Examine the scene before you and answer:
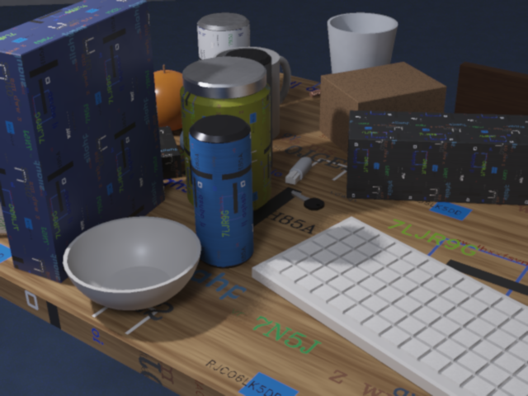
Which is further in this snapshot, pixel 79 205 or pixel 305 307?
pixel 79 205

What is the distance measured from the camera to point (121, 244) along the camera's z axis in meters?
0.707

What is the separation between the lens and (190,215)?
790 millimetres

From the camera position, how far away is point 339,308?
2.054ft

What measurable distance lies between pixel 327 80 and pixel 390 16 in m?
3.118

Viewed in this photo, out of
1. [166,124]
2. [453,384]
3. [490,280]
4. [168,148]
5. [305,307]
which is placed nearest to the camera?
[453,384]

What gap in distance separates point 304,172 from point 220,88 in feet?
0.573

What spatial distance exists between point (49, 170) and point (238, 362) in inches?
8.82

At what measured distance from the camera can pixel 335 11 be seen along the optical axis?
3970 mm

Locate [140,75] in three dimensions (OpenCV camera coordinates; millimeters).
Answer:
(-117, -116, 728)

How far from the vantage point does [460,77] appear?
2375 mm

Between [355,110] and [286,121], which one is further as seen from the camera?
[286,121]

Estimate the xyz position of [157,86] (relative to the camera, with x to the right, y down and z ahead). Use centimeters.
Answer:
(-12.8, -13.5, 92.7)

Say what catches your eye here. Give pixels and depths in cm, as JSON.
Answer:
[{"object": "box", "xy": [76, 128], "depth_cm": 66.0}, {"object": "can", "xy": [223, 189], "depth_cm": 66.1}]

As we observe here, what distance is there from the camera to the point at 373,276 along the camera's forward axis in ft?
2.193

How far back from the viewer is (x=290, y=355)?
603 mm

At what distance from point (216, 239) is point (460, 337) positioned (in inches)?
8.94

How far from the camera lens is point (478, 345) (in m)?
0.584
